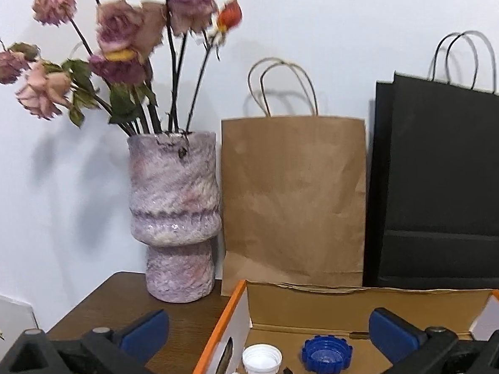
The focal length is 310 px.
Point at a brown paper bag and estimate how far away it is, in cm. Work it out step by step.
Pixel: (295, 201)
Edges: (221, 176), (365, 176)
Size in the image = 365 - 221 = 144 px
Physical size: about 20.7 cm
Distance = focal length * physical size / size in the image = 310 * 20.7 / 144 = 44.6 cm
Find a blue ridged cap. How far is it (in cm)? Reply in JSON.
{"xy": [327, 355], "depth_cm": 31.0}
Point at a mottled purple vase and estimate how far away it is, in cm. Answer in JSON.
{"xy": [174, 214], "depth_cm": 39.0}
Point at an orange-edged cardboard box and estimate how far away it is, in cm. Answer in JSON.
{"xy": [236, 314], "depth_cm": 32.2}
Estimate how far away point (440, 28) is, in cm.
38.4
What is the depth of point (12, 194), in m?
0.553
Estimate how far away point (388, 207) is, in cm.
37.3
